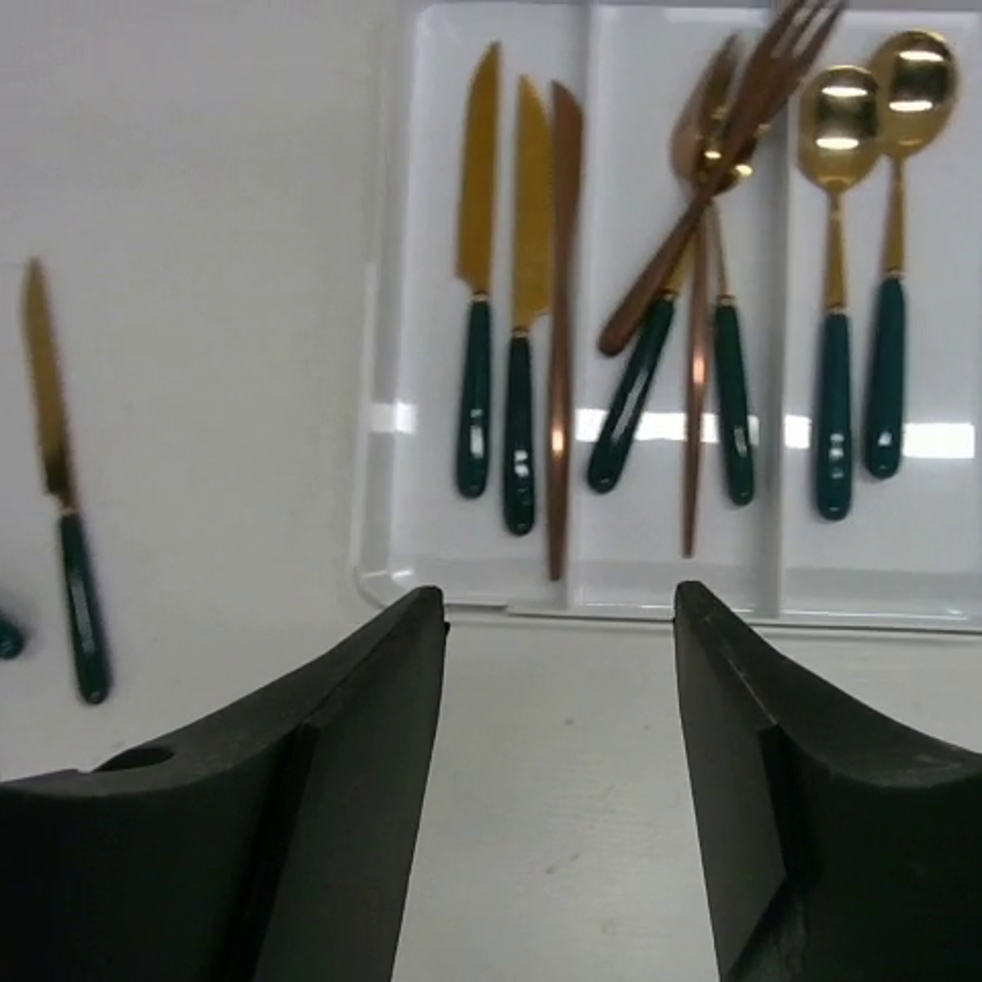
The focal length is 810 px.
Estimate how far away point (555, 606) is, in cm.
33.4
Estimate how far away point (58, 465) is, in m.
0.349
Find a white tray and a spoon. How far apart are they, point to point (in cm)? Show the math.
White tray: pixel (948, 547), depth ≈ 33.2 cm
Spoon: pixel (839, 148), depth ≈ 33.2 cm
Difference in the image plane ≈ 17.1 cm
Depth difference = 33.2 − 33.2 = 0.0 cm
Straight-line distance = √(difference in the image plane² + depth difference²) = √(17.1² + 0.0²) = 17.1 cm
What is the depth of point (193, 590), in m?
0.346
